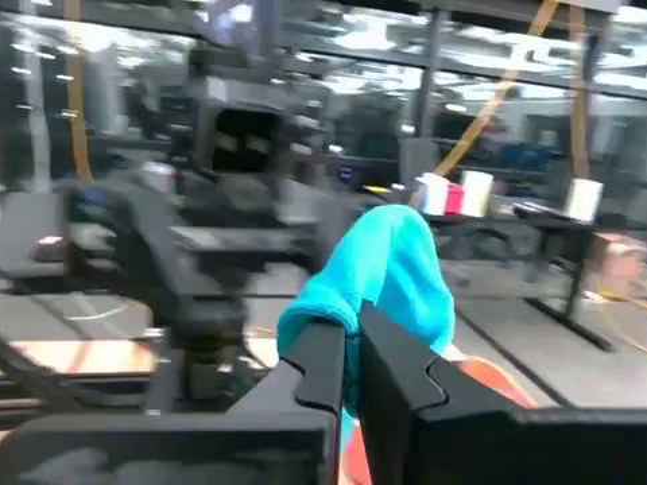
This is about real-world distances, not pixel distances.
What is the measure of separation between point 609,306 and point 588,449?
4.331 meters

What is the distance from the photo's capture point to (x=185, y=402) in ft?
1.639

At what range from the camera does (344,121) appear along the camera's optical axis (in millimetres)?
3600

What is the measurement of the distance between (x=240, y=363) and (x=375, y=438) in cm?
51.7

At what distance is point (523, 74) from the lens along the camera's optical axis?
377.3 cm

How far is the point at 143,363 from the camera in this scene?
23.71 inches

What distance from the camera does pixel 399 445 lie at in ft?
0.214

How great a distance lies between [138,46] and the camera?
292.5cm

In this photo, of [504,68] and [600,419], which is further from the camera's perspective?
[504,68]

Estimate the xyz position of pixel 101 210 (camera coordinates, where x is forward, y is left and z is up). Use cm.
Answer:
(22.9, 11.9, 1.7)

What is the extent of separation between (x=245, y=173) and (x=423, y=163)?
320.4 centimetres

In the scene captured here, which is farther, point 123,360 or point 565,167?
point 565,167

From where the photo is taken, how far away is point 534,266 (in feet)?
14.480

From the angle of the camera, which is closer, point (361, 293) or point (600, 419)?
point (600, 419)

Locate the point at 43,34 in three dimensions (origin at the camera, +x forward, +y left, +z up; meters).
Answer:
(2.750, 1.825, 1.358)

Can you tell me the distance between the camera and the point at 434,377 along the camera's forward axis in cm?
6.8

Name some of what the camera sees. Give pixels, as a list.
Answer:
- teal cloth (388, 303)

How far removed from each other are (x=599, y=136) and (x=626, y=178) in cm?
54.1
